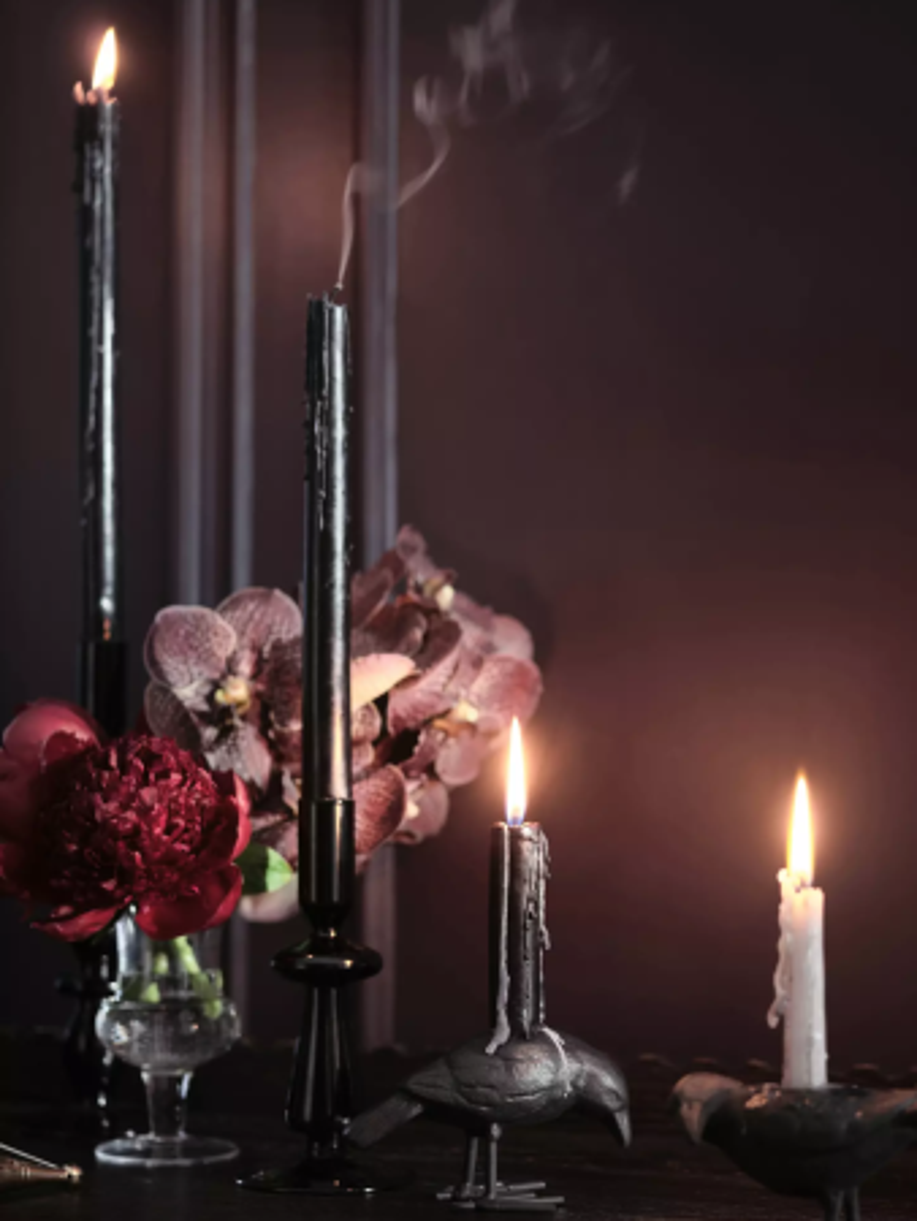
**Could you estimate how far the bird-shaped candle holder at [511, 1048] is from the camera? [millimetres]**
about 1110 mm

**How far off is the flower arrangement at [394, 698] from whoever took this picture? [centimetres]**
about 146.4 cm

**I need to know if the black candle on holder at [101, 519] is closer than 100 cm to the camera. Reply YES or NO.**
NO

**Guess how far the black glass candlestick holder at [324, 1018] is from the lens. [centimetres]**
about 121.7 cm

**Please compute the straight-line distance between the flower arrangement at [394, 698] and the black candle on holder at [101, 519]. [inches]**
about 8.2 in

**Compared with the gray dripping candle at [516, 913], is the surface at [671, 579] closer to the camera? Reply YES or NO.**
NO

